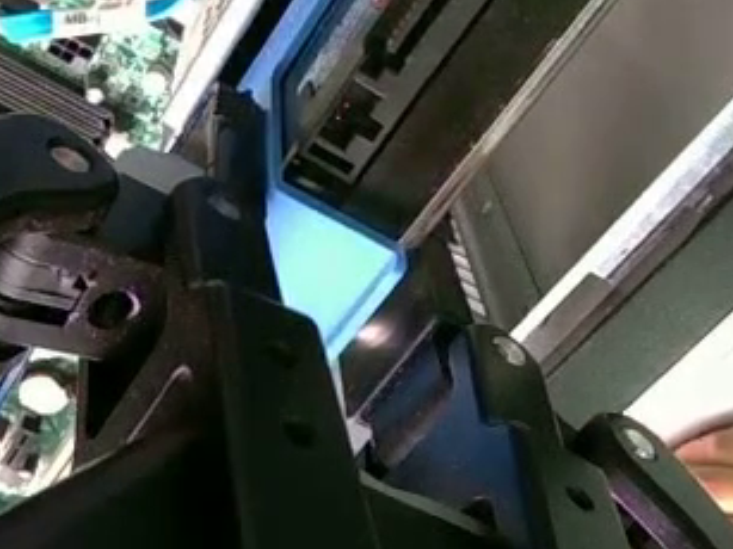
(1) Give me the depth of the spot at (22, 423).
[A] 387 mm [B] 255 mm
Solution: [A] 387 mm
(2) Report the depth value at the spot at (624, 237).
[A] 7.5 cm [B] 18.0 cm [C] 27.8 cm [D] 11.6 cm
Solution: [B] 18.0 cm
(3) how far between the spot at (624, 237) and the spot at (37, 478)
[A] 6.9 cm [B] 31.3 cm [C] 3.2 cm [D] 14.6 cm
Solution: [B] 31.3 cm
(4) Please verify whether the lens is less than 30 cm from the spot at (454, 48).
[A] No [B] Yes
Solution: [B] Yes
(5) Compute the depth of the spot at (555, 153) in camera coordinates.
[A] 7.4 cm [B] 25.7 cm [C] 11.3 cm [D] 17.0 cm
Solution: [B] 25.7 cm
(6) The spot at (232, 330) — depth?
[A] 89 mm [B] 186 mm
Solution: [A] 89 mm
